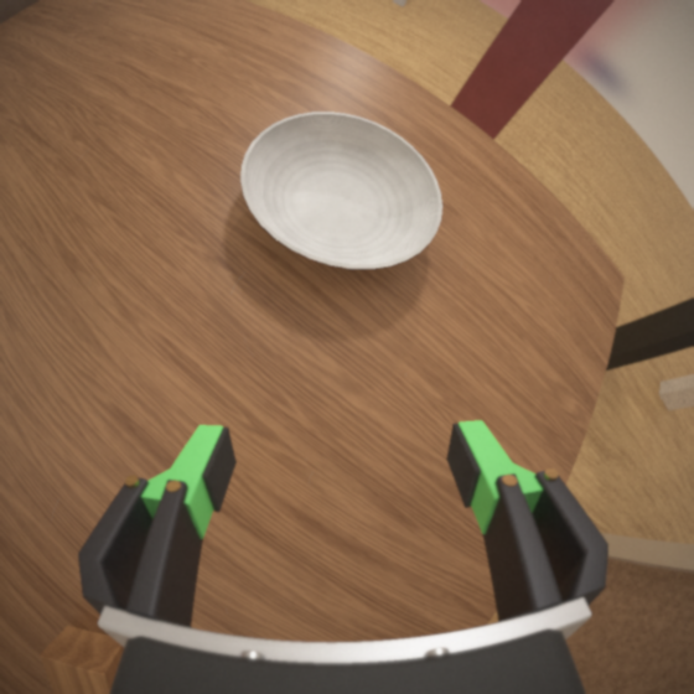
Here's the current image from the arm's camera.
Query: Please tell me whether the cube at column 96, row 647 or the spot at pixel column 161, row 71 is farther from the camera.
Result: The spot at pixel column 161, row 71 is more distant.
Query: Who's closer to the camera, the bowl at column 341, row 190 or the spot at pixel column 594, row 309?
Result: The closer one is the bowl at column 341, row 190.
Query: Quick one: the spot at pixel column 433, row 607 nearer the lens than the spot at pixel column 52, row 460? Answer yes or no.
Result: No
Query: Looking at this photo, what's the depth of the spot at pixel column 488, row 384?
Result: About 0.298 m from the camera.
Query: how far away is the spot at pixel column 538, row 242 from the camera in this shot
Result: The camera is 0.365 m from the spot at pixel column 538, row 242.
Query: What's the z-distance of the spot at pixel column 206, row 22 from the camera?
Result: Roughly 0.338 m from the viewpoint.
